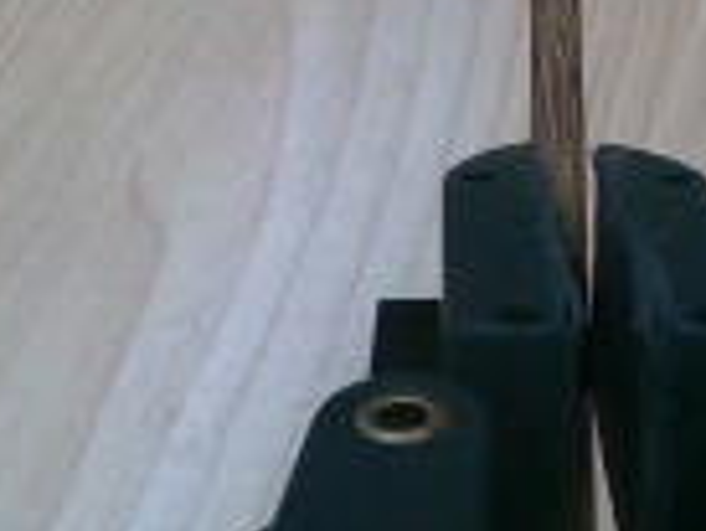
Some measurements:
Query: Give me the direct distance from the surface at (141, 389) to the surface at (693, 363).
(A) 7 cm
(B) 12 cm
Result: (B)
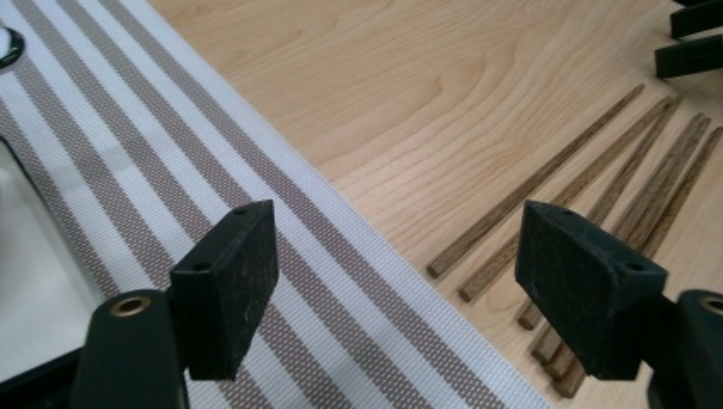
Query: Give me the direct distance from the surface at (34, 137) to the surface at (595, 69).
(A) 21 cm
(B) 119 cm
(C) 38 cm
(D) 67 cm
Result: (C)
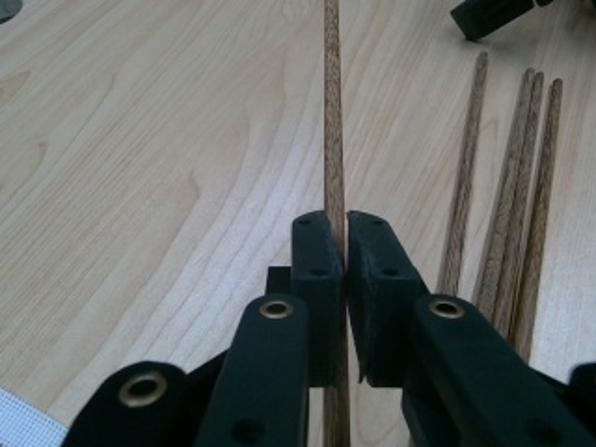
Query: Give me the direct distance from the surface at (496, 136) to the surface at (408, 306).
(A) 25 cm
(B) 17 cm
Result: (B)
